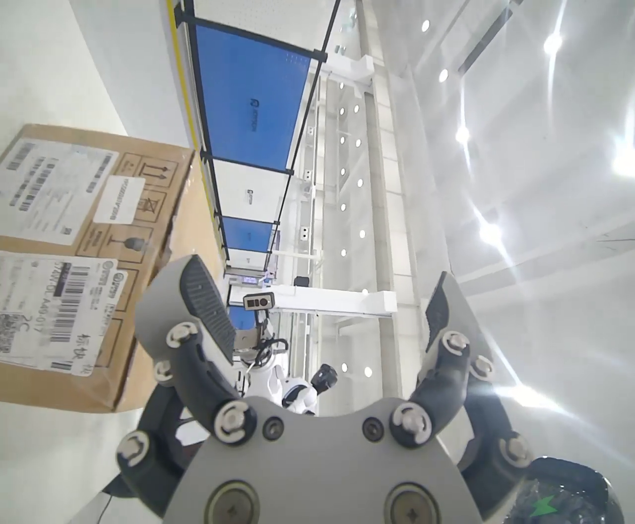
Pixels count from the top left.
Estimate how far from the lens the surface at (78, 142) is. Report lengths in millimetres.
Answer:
203mm.
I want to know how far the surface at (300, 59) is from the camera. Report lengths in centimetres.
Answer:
192.5cm.
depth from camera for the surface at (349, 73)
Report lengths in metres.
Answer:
5.925m.
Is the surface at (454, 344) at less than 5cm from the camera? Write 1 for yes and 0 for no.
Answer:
0
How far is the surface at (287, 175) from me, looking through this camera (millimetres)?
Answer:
3179mm.
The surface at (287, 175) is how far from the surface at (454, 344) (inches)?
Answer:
132.4in.
